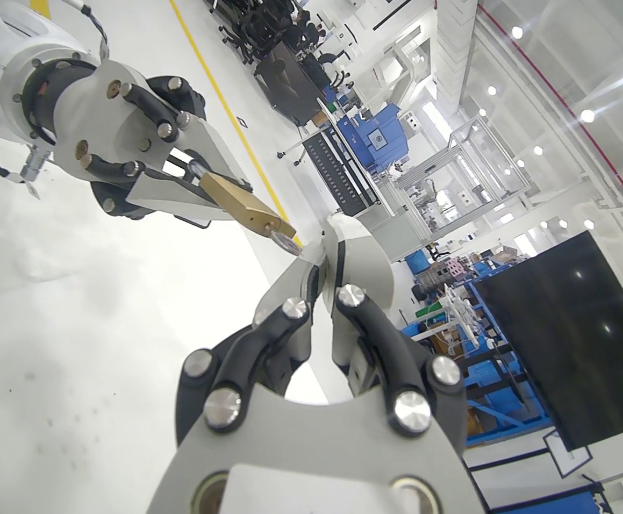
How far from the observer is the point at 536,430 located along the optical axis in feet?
8.314

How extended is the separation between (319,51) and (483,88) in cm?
408.0

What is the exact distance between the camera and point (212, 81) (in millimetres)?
2679

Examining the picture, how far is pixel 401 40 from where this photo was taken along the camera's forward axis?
17.392 feet

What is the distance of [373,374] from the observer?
78mm

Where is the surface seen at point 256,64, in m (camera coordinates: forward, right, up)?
(4.306, -1.000, 3.522)

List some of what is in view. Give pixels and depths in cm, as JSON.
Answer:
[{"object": "key", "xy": [285, 243], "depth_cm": 11.9}]

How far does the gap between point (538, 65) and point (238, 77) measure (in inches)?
204.31

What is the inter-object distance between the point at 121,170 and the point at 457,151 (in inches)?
140.49

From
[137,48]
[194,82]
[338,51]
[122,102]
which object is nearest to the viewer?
[122,102]

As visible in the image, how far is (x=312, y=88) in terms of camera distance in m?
3.845

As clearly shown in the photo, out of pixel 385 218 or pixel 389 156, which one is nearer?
pixel 385 218

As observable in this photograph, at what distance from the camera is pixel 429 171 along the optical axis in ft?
9.889

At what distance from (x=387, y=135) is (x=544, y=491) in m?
6.068

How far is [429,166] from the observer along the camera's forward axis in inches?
118.15

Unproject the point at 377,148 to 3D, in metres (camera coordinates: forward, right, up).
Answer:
(5.703, 1.537, 2.484)

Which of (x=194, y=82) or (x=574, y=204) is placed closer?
(x=194, y=82)

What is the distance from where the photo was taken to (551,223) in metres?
5.071
